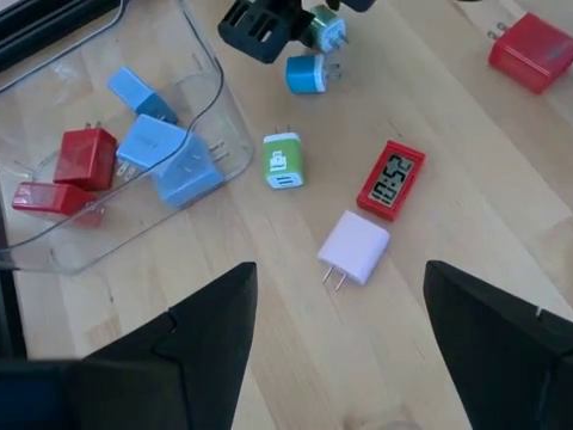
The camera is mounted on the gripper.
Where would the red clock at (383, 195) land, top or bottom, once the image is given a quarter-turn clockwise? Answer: Bottom
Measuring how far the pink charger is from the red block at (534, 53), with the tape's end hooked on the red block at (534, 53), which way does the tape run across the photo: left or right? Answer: Left
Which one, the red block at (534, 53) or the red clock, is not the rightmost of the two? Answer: The red clock
